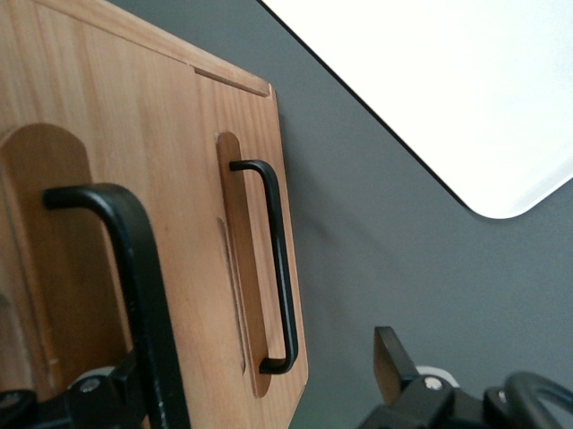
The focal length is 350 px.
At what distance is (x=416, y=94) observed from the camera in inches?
12.58

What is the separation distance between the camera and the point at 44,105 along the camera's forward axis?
0.118 meters

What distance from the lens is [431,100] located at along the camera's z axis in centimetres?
31.7

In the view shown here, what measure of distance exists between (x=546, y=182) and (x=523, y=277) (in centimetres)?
9.0

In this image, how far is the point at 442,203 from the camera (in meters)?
0.333

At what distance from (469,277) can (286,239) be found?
185 millimetres

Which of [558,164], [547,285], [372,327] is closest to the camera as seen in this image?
[558,164]

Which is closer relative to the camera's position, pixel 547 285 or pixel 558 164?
pixel 558 164

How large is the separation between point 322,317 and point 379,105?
0.787 ft

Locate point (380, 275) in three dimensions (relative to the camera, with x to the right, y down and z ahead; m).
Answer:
(0.096, 0.065, 0.366)

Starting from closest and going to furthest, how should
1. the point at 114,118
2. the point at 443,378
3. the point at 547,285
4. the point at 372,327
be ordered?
1. the point at 443,378
2. the point at 114,118
3. the point at 547,285
4. the point at 372,327

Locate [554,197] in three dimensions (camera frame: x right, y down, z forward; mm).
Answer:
(233, -15, 302)

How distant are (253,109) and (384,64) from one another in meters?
0.131

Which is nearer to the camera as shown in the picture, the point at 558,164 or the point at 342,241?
the point at 558,164

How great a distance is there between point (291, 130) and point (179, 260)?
0.738 ft

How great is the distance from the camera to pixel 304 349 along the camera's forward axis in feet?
1.333

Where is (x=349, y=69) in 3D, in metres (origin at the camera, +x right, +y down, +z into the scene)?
(0.057, -0.142, 0.334)

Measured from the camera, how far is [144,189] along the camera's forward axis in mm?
163

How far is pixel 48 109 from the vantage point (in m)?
0.120

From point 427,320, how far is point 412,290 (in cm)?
3.5

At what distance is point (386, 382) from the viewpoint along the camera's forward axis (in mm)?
118

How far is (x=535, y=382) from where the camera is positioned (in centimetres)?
10.3
